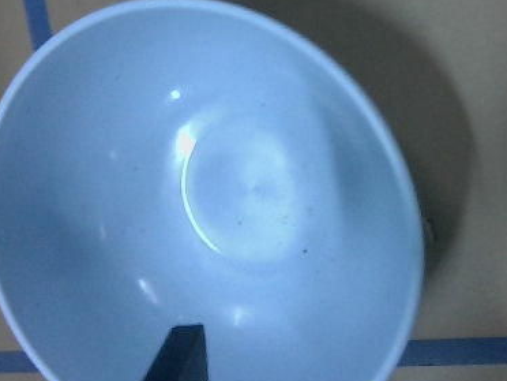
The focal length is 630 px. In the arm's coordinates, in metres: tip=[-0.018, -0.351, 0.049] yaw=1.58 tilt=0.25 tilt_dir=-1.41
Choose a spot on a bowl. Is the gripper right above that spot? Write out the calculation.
Bowl: at (205, 215)
Where the gripper would land: (423, 254)
Error right in the image ≈ -0.078 m
Error up in the image ≈ 0.011 m
Image right, in the arm's axes = (cos(yaw), sin(yaw)) = (cos(1.58), sin(1.58)) = (-0.009, 1.000)
Image up, in the arm's axes = (-sin(yaw), cos(yaw)) = (-1.000, -0.009)
Move = error right × image right + error up × image up = -0.078 × (-0.009, 1.000) + 0.011 × (-1.000, -0.009) = (-0.010, -0.078) m
New position = tip + move = (-0.018, -0.351) + (-0.010, -0.078) = (-0.028, -0.429) m
Distance to move = √((-0.010)² + (-0.078)²) = 0.079 m
Lined up (within 0.02 m)? 0.079 ≥ 0.02, so no
